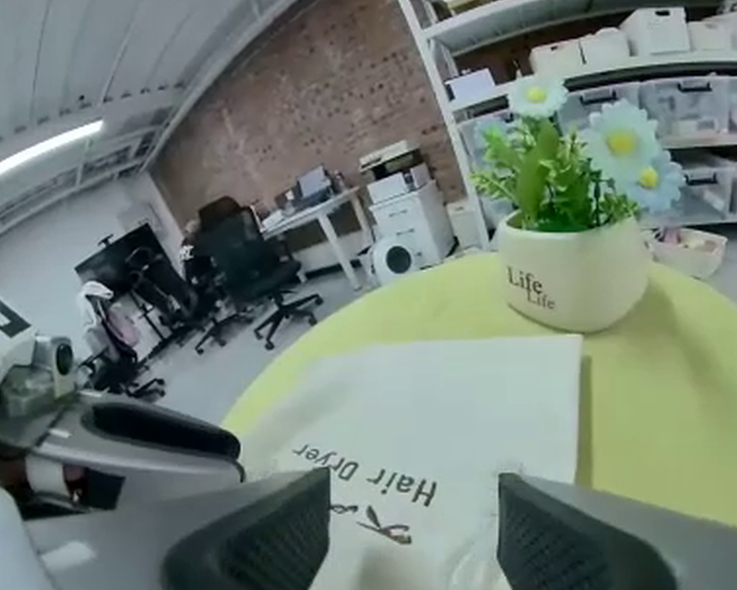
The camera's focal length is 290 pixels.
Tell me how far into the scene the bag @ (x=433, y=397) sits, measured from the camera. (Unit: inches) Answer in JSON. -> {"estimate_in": 7.3}
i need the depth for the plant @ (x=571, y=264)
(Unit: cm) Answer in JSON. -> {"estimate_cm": 17.3}
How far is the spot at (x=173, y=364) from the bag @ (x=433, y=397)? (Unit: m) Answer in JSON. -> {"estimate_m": 3.730}
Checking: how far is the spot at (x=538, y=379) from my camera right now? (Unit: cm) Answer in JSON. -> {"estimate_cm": 15.5}
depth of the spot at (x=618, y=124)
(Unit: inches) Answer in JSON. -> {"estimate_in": 3.7}
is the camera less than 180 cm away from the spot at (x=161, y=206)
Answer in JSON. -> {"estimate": false}
